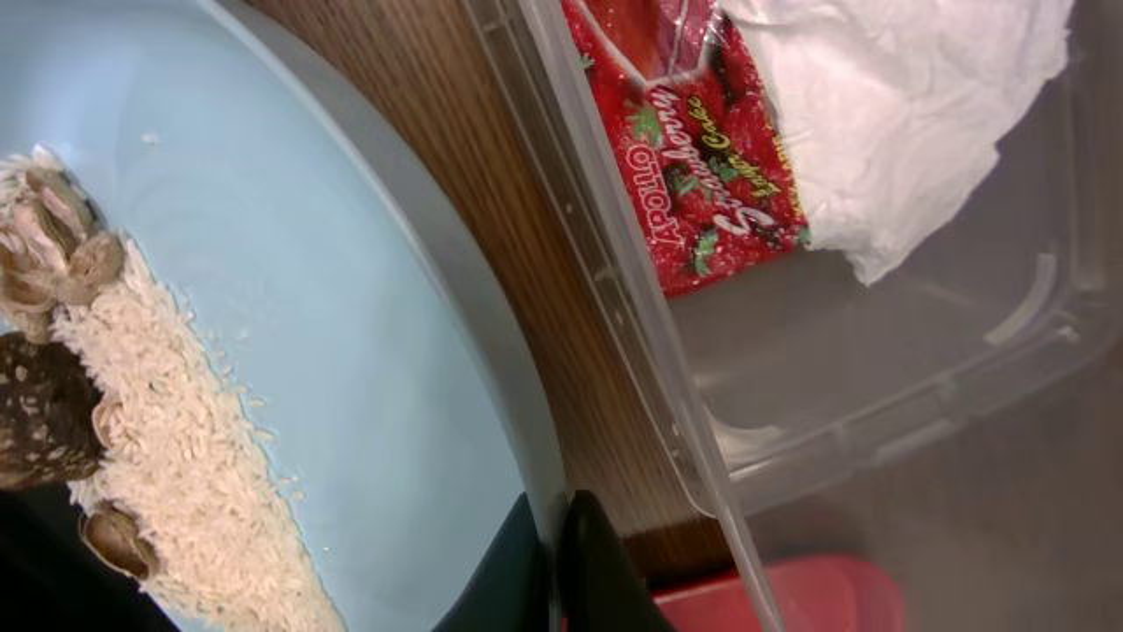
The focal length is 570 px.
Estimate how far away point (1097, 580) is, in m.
0.291
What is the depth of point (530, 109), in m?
0.178
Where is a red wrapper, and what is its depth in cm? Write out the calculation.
Pixel: (676, 86)
Edge pixels: (612, 150), (766, 95)
Size in pixels = sqrt((766 - 612)^2 + (150 - 95)^2) = 164 px
Actual size ≈ 4.6 cm
Depth = focal length * actual size / size in pixels = 570 * 4.6 / 164 = 16.0 cm
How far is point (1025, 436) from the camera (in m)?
0.252
